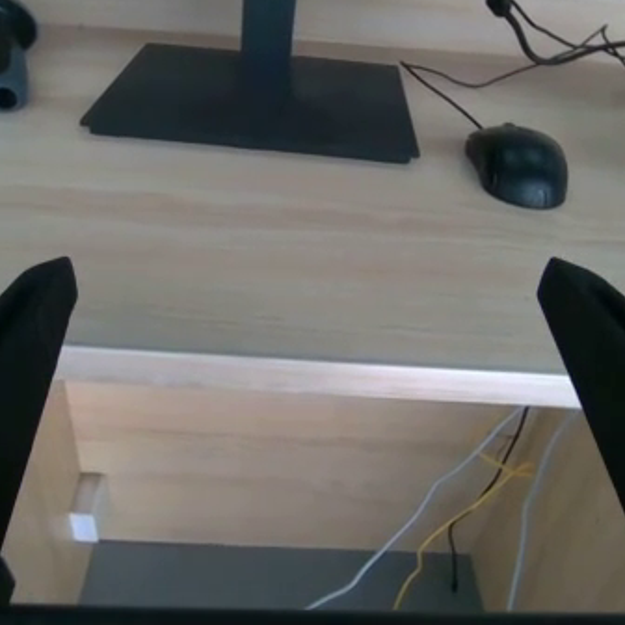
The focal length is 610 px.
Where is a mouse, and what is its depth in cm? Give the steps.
Location: (514, 153)
Opposite edges: (465, 151), (566, 179)
Size in pixels = √((566 - 465)² + (179 - 151)²) = 105 px
True size ≈ 6.6 cm
Depth = focal length · true size / size in pixels = 610 · 6.6 / 105 = 38.3 cm
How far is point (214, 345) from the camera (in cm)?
24.9
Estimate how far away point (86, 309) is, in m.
0.26
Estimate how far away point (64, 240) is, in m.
0.30
